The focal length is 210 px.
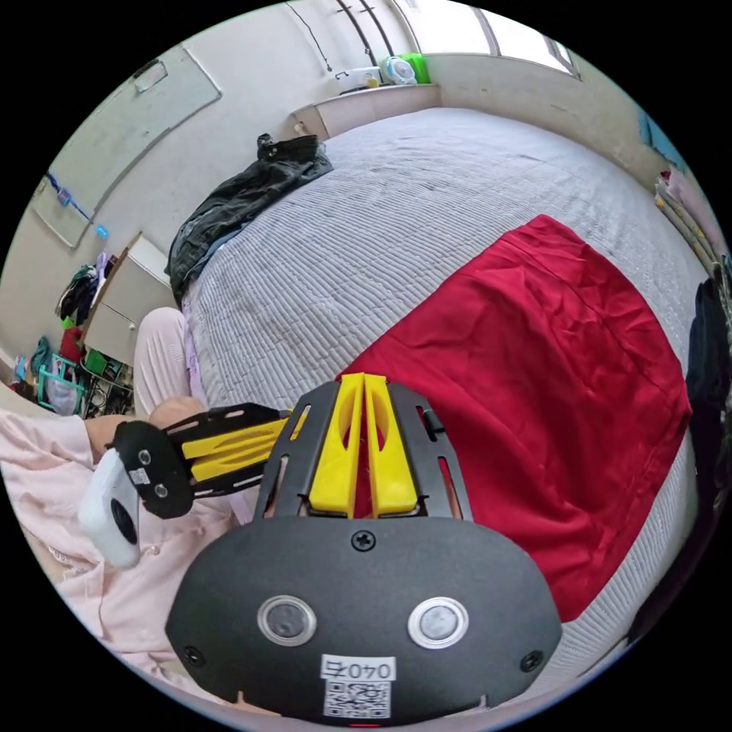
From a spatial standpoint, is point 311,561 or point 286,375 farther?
point 286,375

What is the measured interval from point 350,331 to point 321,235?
22.7 cm

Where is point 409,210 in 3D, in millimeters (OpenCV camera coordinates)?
(71, -283, 304)

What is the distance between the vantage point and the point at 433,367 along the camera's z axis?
0.184 m

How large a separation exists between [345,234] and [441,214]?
163 millimetres

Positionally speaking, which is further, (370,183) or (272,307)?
(370,183)

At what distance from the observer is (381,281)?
253 millimetres

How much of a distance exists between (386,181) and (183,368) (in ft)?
1.999

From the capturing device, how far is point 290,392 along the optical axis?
23.5cm

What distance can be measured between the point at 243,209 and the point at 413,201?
1.632 ft

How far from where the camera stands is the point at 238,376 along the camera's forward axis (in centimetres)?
26.9

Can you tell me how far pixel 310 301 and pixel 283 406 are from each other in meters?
0.140

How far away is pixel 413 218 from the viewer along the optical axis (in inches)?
11.50

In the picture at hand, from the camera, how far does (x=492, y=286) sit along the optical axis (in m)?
0.188

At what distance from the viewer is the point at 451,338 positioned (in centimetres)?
18.9

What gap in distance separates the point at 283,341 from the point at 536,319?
291 millimetres

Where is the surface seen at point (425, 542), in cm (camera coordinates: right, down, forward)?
(1.4, 4.3, 4.3)

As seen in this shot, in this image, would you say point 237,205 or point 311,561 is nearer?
point 311,561

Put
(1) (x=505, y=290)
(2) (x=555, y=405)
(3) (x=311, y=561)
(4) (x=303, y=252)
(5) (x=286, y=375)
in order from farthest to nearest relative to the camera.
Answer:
(4) (x=303, y=252), (5) (x=286, y=375), (1) (x=505, y=290), (2) (x=555, y=405), (3) (x=311, y=561)

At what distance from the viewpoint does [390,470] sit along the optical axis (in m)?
0.068

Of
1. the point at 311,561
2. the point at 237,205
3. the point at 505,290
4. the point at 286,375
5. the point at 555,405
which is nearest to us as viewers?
the point at 311,561

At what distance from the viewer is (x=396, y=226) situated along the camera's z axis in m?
0.292

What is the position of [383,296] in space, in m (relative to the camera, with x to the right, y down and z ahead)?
(0.018, -0.091, 0.243)
